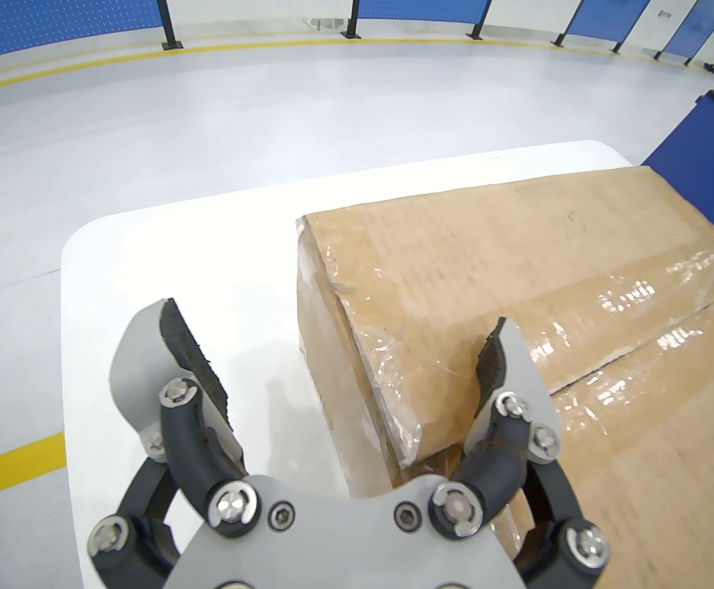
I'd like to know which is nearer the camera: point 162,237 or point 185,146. point 162,237
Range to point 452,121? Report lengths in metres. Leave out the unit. 1.952
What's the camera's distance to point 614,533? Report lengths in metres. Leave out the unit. 0.093
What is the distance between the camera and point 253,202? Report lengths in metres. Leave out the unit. 0.362
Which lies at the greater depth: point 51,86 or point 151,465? point 51,86
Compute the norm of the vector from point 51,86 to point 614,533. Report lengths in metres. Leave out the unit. 2.710
